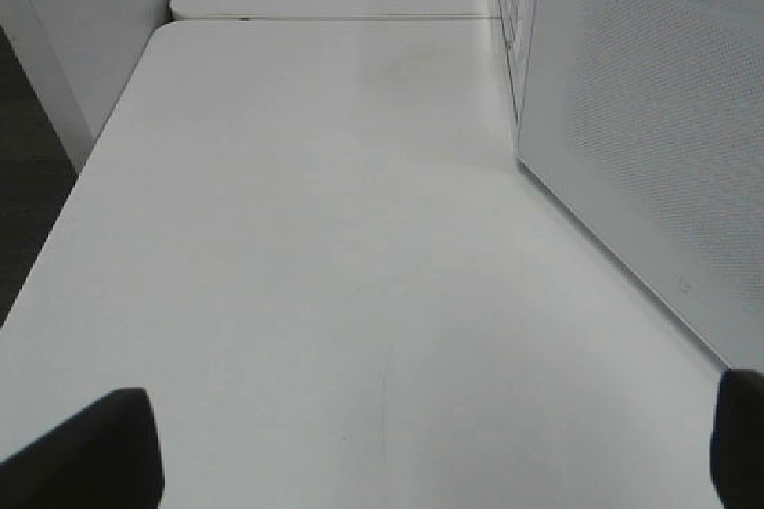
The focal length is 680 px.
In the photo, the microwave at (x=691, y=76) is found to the right of the gripper.
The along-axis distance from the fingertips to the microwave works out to 257 mm.
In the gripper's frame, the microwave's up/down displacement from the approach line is 27 mm up.
